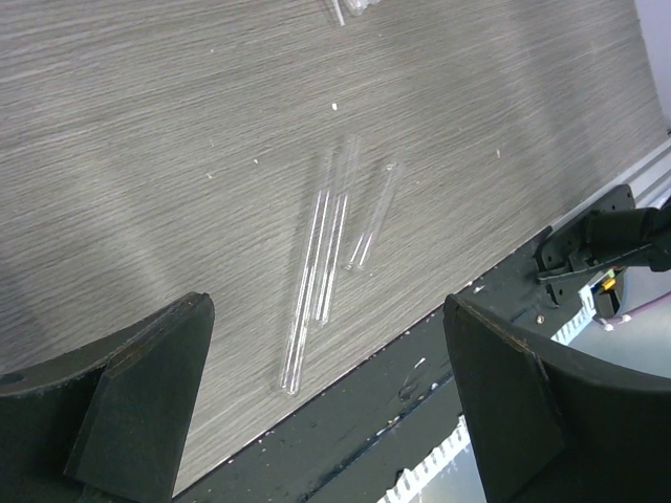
Q: does the spot at pixel (500, 145) exceed 600mm in distance from the camera
A: No
Q: Is the spot at pixel (418, 224) more distant from the camera than 600mm?
A: No
Q: How far is the spot at pixel (111, 123) from me, looking through this camera? (Unit: mm) Leave out the unit.
A: 245
Q: Would you say the spot at pixel (457, 354) is behind the spot at pixel (410, 303), depth-wise, from the camera's view?
A: No
Q: Pick the farther one: the spot at pixel (469, 410) or the spot at pixel (424, 423).
A: spot at pixel (424, 423)
Q: What's the as-the-crow-flies distance from the spot at pixel (500, 145) to the spot at pixel (418, 224)? (Unit: mm) Leave out the unit.
A: 137
